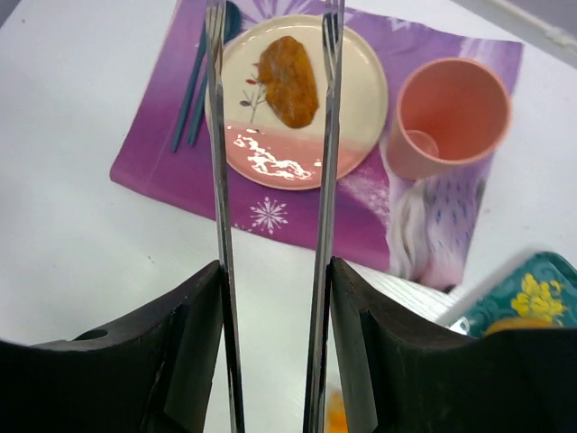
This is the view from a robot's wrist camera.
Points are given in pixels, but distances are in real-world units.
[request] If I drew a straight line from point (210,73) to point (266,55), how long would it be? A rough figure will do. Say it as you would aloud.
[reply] Seven centimetres
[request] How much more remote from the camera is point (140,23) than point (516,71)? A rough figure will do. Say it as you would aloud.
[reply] Six centimetres
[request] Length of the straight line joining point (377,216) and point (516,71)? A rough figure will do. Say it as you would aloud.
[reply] Twenty-two centimetres
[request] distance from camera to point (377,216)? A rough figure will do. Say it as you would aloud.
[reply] Thirty-nine centimetres
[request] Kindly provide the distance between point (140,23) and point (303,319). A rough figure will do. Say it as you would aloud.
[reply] Forty-two centimetres
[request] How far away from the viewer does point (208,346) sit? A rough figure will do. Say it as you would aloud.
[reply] Eleven centimetres
